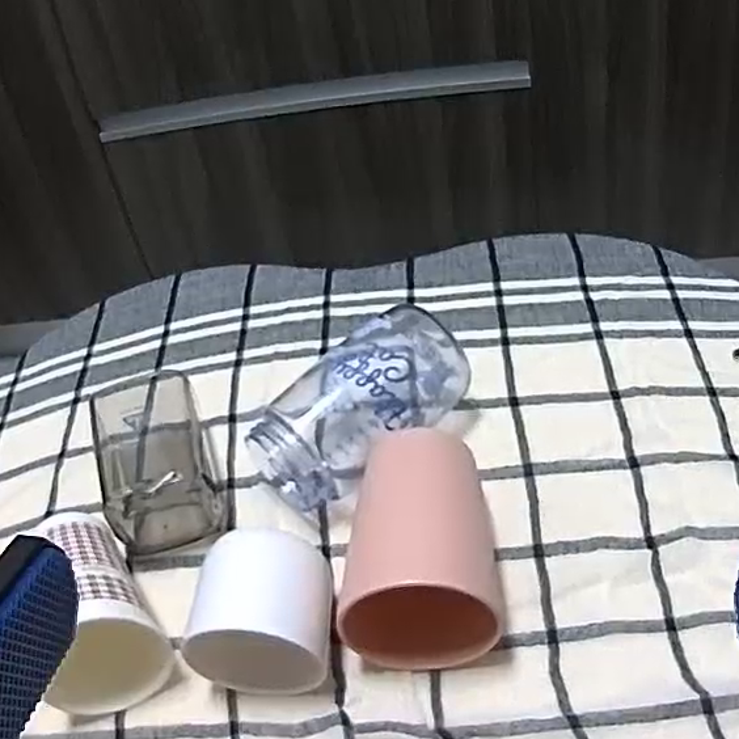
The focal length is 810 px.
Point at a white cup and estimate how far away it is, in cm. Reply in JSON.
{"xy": [265, 591], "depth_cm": 34.0}
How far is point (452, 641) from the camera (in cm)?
36.2
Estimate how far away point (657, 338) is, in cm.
51.1
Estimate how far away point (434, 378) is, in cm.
44.0
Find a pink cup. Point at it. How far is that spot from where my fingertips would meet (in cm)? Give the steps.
Where the fingertips would meet: pixel (411, 532), depth ≈ 12.9 cm
Pink cup: pixel (418, 609), depth ≈ 37.1 cm
Forward = object depth - fingertip depth = 37.1 - 12.9 = 24.2 cm
Right of the fingertips ≈ 0.5 cm
Down from the fingertips ≈ 10.8 cm
Straight-line distance = sqrt(forward^2 + right^2 + down^2) = sqrt(24.2^2 + 0.5^2 + 10.8^2) = 26.5 cm
